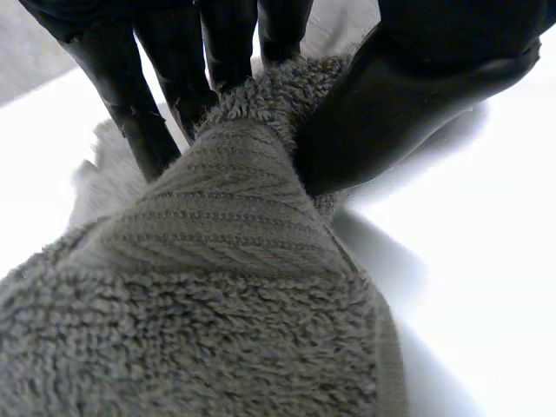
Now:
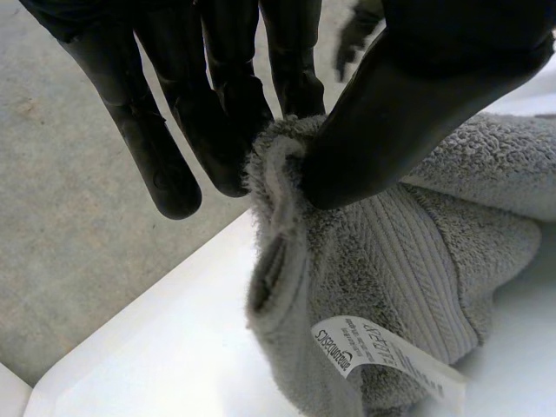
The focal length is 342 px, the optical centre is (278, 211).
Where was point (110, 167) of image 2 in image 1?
out of view
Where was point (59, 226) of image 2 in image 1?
out of view
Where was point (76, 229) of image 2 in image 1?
out of view
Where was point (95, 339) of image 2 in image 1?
out of view
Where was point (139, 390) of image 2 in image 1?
out of view
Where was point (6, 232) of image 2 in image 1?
out of view
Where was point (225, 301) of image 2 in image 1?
[70, 116]
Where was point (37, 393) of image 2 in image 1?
out of view
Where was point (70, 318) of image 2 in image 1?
out of view
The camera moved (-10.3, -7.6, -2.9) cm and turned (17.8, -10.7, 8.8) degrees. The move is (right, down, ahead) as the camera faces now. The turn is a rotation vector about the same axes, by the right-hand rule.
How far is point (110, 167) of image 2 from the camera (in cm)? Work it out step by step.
Match in image 1: out of view, so can't triangulate
Depth ~ 67.4 cm
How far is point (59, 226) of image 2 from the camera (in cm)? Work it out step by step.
Match in image 1: out of view, so can't triangulate
Depth ~ 64.3 cm
